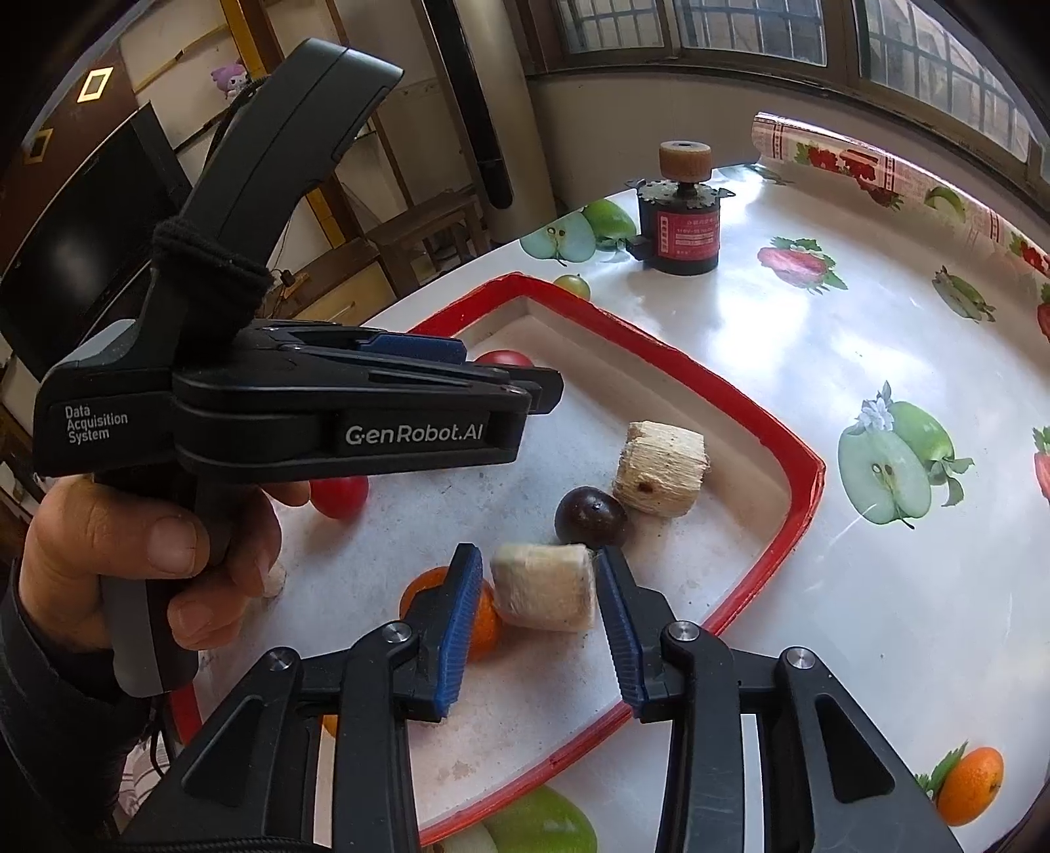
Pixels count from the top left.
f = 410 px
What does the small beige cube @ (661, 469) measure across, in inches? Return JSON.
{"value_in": 1.2}

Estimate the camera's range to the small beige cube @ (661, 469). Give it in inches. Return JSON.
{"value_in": 5.1}

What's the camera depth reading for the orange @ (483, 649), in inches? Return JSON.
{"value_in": 5.0}

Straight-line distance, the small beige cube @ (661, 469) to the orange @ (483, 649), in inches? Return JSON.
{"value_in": 3.4}

